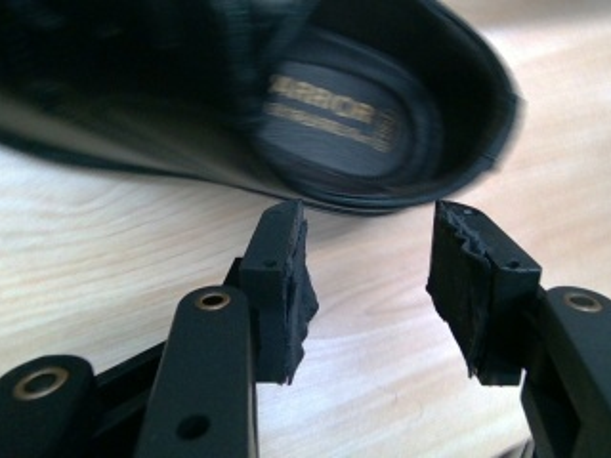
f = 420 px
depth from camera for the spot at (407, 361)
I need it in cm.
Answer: Around 24.3 cm.
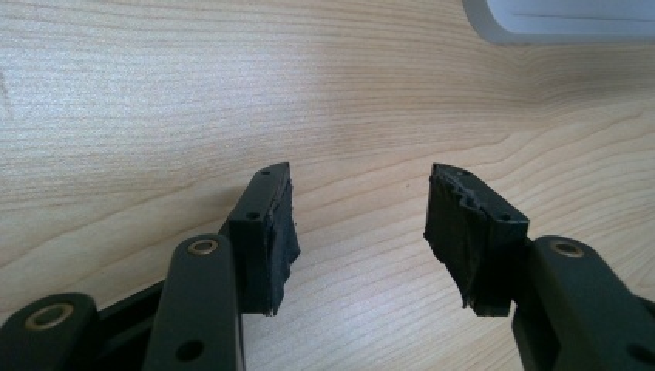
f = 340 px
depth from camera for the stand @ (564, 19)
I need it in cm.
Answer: Around 18.6 cm.
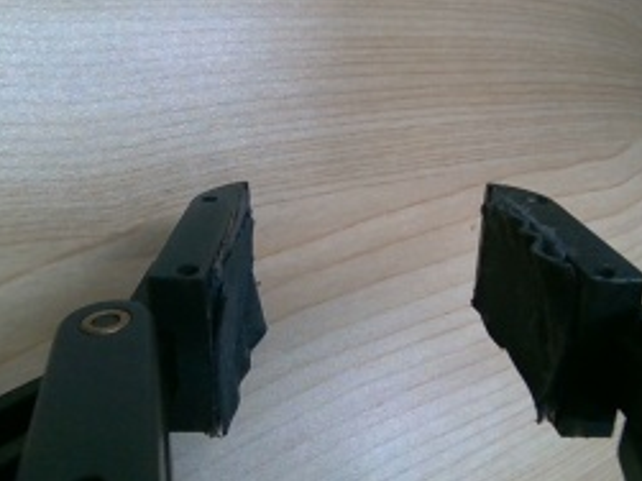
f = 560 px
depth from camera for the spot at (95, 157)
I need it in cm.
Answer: Around 10.9 cm.
